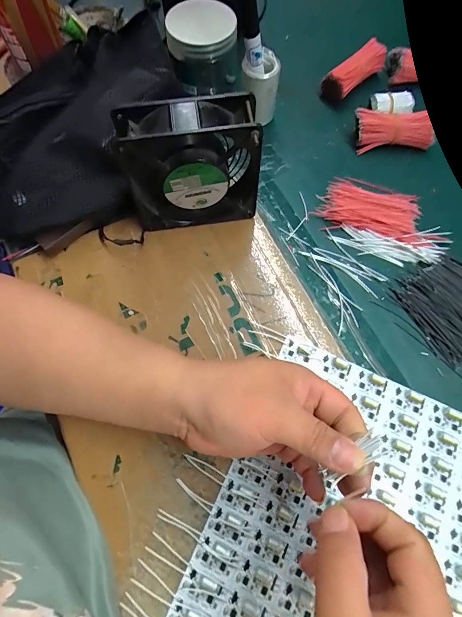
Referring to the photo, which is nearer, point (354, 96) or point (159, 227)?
point (159, 227)

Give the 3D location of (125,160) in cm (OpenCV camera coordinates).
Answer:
(-8.6, -12.0, 27.3)

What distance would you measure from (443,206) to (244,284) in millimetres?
244

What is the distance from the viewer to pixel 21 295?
27.2 cm

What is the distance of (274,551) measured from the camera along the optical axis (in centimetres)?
26.7

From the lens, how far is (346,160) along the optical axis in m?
0.404

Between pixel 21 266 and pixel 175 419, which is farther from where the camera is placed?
pixel 21 266

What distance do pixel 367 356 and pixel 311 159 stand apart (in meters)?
0.240

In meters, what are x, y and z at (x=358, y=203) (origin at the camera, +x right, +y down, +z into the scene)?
(0.139, -0.113, 0.366)

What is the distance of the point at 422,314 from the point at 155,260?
0.276m

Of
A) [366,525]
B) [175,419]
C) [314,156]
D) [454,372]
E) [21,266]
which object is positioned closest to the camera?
[366,525]

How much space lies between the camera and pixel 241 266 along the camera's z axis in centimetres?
35.4

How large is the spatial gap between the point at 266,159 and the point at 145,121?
0.167m

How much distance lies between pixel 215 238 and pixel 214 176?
0.074m

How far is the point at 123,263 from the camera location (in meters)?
0.352

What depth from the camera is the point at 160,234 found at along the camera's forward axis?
0.369 metres

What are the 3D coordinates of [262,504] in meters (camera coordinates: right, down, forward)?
(0.026, 0.162, 0.279)

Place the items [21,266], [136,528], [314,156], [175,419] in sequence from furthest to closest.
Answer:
[314,156], [21,266], [136,528], [175,419]

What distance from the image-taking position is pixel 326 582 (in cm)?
16.3

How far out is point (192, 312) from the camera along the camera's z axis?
33.6 centimetres

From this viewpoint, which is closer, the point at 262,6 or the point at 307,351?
the point at 307,351

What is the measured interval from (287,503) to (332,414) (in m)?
0.107

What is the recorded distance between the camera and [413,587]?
0.163m
